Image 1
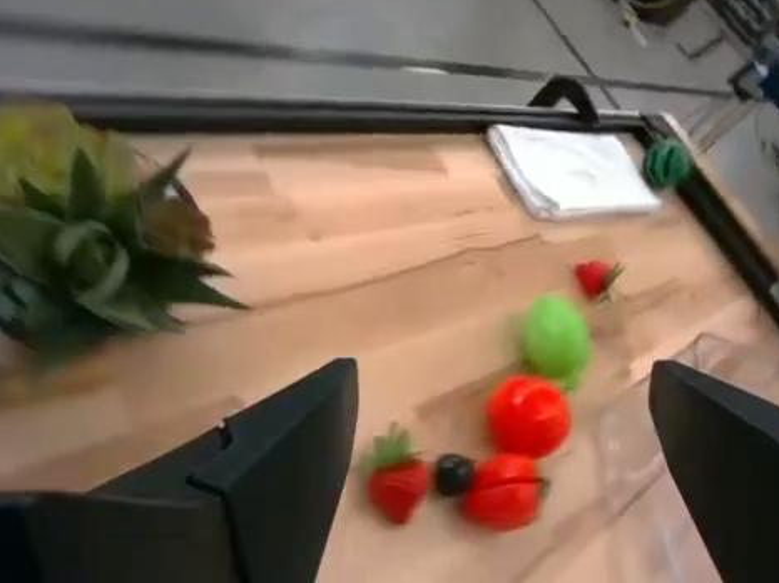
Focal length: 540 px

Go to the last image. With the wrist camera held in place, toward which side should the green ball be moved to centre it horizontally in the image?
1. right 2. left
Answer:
2
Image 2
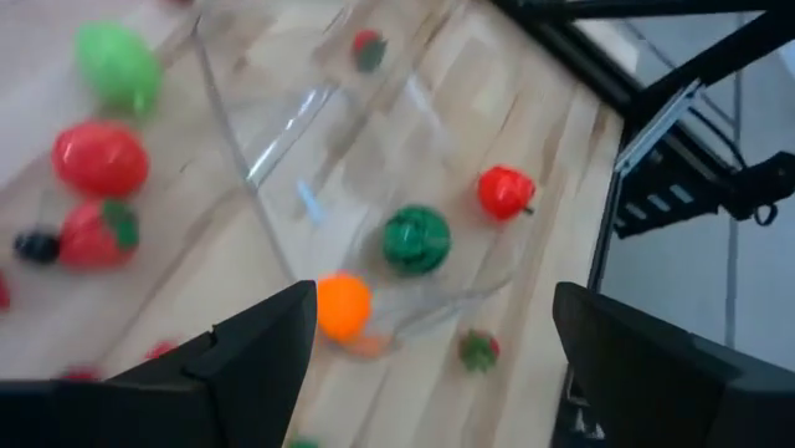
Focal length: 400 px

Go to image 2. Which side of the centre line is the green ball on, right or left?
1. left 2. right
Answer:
1
